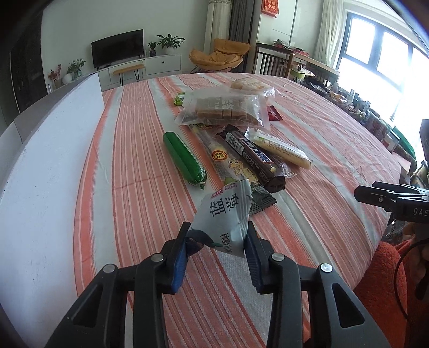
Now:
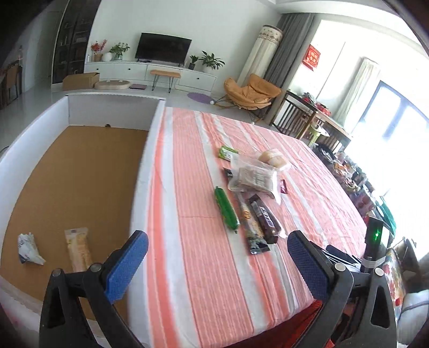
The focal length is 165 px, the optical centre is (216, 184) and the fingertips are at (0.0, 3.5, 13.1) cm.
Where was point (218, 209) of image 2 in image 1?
[172, 161]
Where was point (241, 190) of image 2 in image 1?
[200, 123]
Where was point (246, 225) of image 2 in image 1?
[223, 171]
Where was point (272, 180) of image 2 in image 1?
[248, 102]
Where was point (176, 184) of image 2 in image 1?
[115, 150]
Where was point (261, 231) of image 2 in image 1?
[251, 174]
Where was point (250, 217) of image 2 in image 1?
[227, 157]
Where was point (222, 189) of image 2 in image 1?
[173, 132]
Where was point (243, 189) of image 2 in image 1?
[203, 121]
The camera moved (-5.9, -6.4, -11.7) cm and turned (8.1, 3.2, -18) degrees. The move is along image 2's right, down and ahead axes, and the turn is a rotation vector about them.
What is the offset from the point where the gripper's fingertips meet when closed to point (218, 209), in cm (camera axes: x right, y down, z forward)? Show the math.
Same point in image 1: (172, 161)
Lens distortion: small
With the camera's turn undone = (172, 161) rotated by (-8.1, -3.2, 18) degrees = (169, 170)
Parallax in x = 169 - 218 = -49 px
Pixels from centre = 169 - 216 = -47 px
Depth = (focal length × move right - pixels from centre × move ahead) / parallax = (165 × (-5.9) - (-47) × (-11.7)) / (-49) = (-973.5 - 549.9) / (-49) = -1523.4 / (-49) = 31.1 cm
Right of the camera = (x - centre x) × depth / focal length = (218 - 216) × 31.1 / 165 = 0.4 cm
Down from the camera = (y - centre y) × depth / focal length = (209 - 184) × 31.1 / 165 = 4.7 cm
From the fingertips = (right, down, depth) - fingertips = (0.4, 4.7, 31.1) - (0.0, 3.5, 13.1) = (0.4, 1.2, 18.0) cm
Between the fingers? no
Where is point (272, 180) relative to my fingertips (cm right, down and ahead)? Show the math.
Same point in image 1: (248, 102)
Lens distortion: too large to triangulate
Depth by eye ≈ 35.9 cm
Right of the camera ≈ 12.6 cm
Down from the camera ≈ -0.8 cm
From the fingertips = (right, down, depth) - fingertips = (12.6, -0.8, 35.9) - (0.0, 3.5, 13.1) = (12.6, -4.3, 22.8) cm
Between the fingers? no
